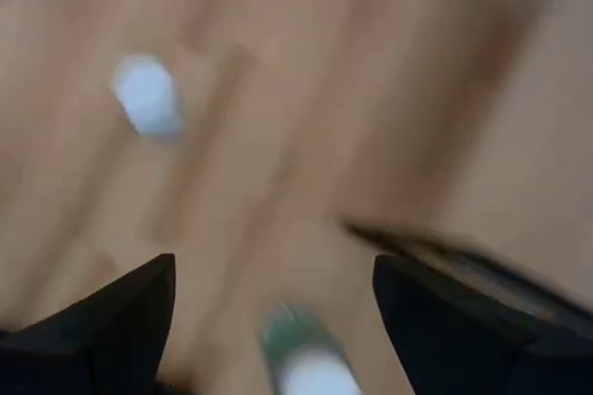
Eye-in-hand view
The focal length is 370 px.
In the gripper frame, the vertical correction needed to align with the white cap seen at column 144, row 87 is 4.7 centimeters up.
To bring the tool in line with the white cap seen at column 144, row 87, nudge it left.
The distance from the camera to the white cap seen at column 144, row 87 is 26.4 centimeters.
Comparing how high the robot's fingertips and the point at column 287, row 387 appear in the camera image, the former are higher.
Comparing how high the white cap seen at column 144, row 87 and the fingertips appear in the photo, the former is higher.
